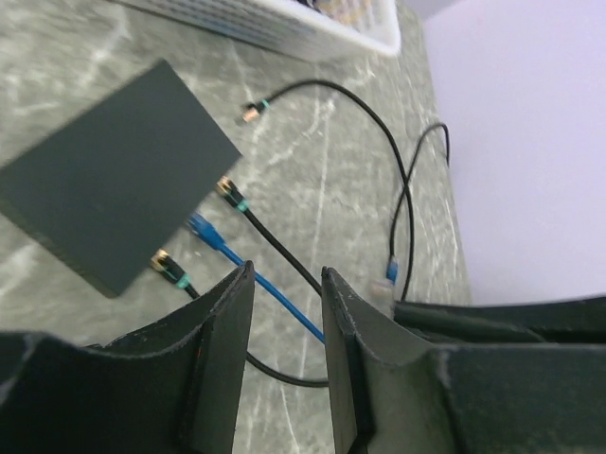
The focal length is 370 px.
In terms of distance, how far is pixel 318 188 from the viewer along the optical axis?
0.441 metres

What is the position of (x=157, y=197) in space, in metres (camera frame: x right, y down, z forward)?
(-0.104, -0.023, 0.268)

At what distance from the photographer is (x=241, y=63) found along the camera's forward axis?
38.3 cm

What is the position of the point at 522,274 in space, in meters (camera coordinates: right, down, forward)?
(0.415, 0.085, 0.691)

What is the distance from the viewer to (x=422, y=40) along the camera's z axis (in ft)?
2.516

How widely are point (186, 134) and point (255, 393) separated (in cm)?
23.2

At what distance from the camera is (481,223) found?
2.420ft

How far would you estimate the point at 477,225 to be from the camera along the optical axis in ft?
2.439

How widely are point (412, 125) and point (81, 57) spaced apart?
536 mm

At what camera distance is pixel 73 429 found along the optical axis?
0.132 feet

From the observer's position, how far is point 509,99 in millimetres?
694

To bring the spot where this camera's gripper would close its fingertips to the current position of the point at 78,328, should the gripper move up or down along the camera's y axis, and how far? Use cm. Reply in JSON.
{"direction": "down", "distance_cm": 4.7}

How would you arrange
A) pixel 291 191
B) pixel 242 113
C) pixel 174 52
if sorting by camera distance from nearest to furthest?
pixel 174 52, pixel 242 113, pixel 291 191

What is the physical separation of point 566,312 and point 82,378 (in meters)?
0.165

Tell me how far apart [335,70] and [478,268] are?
49.0 cm

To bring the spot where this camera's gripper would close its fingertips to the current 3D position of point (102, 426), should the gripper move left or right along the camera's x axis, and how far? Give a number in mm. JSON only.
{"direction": "left", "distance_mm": 19}

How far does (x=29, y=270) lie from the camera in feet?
0.743

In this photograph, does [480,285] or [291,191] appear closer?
[291,191]

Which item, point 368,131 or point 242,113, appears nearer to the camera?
point 242,113

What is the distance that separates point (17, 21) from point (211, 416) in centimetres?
29.3

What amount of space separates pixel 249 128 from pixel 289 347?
22.5 cm

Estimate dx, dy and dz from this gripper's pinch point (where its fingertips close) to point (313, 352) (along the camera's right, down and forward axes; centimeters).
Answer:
(1.9, 11.3, 24.3)

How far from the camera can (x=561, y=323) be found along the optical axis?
14.1 cm

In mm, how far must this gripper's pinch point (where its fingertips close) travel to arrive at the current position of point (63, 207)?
160

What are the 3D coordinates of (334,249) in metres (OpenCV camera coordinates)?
(0.039, 0.024, 0.444)

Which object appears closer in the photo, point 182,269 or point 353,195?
point 182,269

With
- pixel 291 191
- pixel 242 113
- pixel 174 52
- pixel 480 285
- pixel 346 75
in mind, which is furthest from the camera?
pixel 480 285
